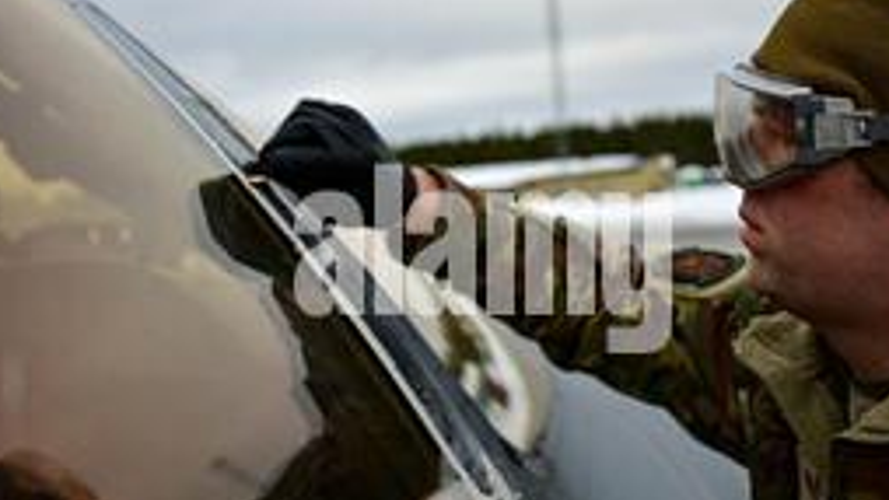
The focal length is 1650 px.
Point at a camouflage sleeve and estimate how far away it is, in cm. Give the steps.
Pixel: (600, 305)
Endpoints: (411, 232), (733, 372)
Apparent span = sqrt((733 - 411)**2 + (372 - 232)**2) = 351 px
Actual span ~ 26.6 cm
Depth = focal length * actual span / apparent span = 1650 * 26.6 / 351 = 125.0 cm
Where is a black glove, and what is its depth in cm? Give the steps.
Pixel: (330, 155)
Endpoints: (271, 138), (414, 187)
Apparent span = sqrt((414 - 271)**2 + (187 - 138)**2) = 151 px
Actual span ~ 10.4 cm
Depth = focal length * actual span / apparent span = 1650 * 10.4 / 151 = 113.6 cm
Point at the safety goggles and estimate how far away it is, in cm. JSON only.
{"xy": [838, 127], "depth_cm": 98.7}
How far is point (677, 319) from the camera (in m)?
1.234
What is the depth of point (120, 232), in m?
0.958
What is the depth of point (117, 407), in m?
0.859
